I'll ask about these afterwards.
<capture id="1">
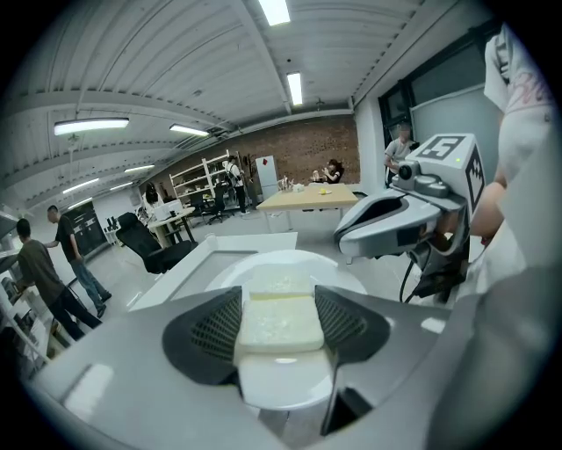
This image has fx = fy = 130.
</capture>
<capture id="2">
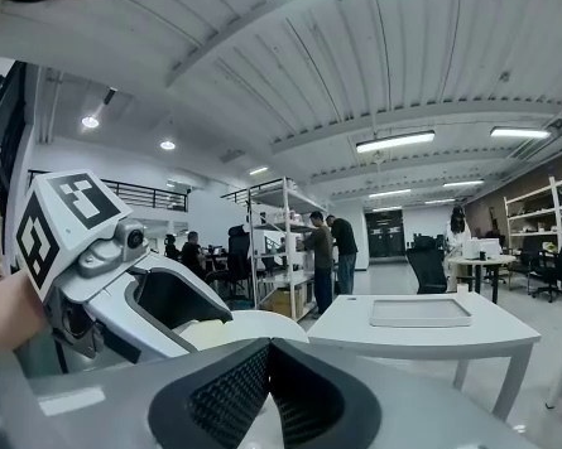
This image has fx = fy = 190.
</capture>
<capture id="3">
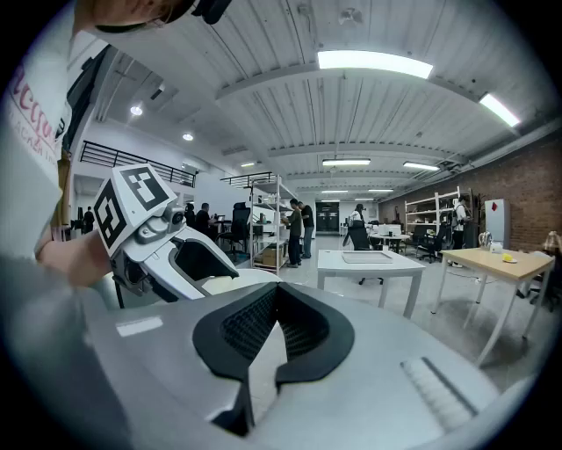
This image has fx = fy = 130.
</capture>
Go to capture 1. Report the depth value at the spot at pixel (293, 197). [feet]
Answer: 4.6
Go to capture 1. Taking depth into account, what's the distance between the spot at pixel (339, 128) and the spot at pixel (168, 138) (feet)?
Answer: 16.2
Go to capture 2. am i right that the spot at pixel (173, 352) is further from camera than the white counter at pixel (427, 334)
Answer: Nope
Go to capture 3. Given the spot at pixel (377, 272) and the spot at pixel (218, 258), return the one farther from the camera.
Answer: spot at pixel (377, 272)
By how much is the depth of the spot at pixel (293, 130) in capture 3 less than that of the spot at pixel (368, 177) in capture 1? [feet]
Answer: 2.4
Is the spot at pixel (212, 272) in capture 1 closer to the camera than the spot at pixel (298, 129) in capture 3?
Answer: Yep
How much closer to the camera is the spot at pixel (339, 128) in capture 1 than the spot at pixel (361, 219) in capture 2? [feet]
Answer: 6.8
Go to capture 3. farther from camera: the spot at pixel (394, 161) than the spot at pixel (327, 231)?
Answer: Nope
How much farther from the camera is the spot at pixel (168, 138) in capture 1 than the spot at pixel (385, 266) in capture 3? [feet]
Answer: 6.7
